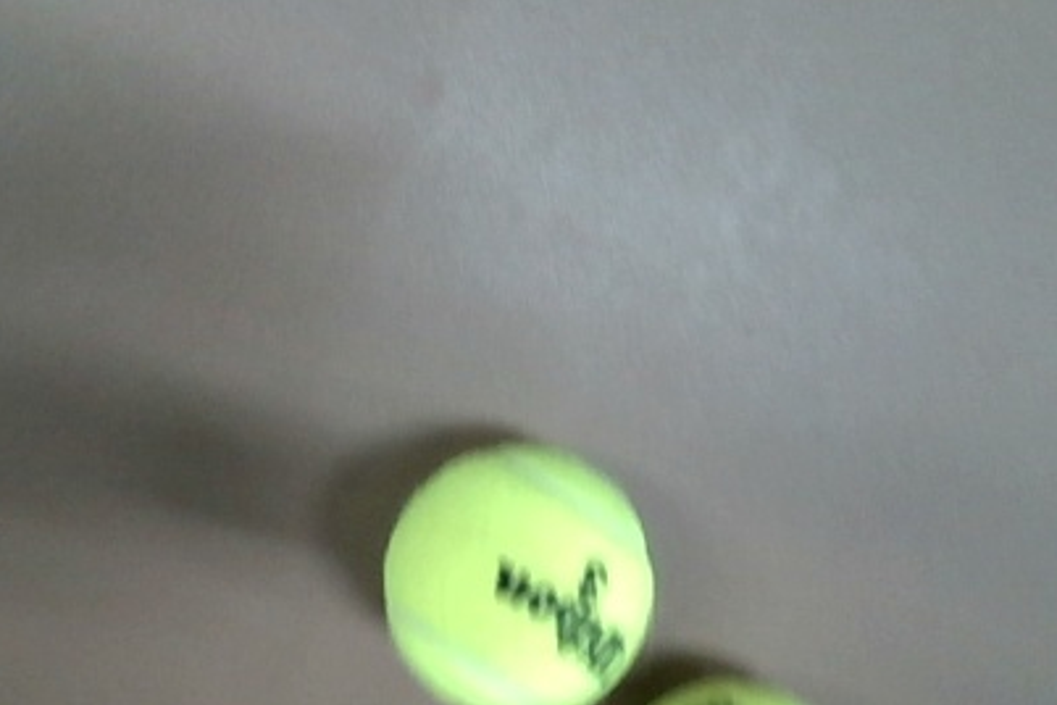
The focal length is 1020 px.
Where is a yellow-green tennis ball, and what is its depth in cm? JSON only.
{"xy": [519, 587], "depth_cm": 22.7}
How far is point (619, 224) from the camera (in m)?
0.265
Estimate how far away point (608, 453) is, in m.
0.282
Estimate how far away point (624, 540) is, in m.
0.241
